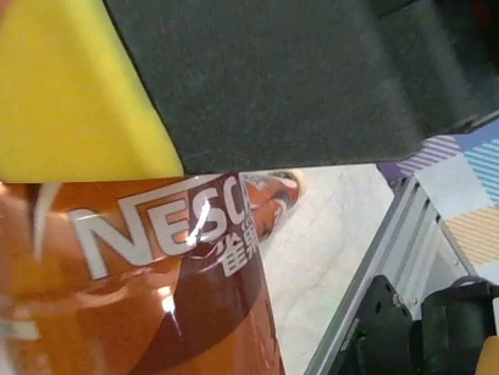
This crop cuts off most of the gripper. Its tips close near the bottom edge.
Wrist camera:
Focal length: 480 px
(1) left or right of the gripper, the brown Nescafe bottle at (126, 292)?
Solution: Pretty sure it's left.
